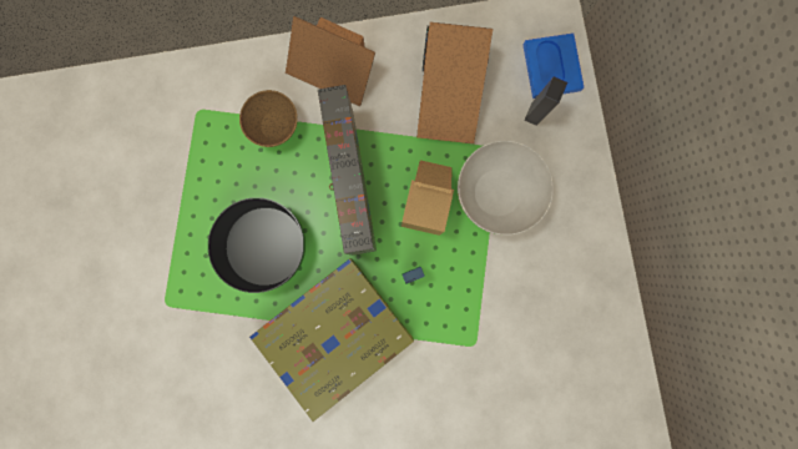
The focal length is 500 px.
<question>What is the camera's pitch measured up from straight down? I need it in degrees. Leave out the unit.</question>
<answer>5</answer>
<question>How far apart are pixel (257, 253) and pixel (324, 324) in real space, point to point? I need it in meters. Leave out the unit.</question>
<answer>0.155</answer>
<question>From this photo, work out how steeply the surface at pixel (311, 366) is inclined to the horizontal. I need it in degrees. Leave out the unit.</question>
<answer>0</answer>
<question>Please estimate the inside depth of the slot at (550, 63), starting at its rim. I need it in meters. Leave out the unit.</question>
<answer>0.009</answer>
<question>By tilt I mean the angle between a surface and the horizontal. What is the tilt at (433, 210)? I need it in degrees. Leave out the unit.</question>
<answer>0</answer>
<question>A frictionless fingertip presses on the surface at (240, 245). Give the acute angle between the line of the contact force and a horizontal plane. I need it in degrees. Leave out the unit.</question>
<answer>90</answer>
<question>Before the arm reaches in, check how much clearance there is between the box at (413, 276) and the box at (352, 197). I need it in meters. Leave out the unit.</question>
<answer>0.051</answer>
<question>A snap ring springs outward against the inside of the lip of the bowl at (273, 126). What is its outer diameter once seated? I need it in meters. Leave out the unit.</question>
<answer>0.081</answer>
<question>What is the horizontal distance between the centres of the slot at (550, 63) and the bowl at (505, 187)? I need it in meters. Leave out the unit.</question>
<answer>0.218</answer>
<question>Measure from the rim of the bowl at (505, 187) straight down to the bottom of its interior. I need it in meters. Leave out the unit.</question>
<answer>0.054</answer>
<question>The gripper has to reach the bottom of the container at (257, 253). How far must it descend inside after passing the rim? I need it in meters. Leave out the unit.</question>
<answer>0.053</answer>
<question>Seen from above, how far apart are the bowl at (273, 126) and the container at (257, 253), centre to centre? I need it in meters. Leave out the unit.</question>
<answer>0.188</answer>
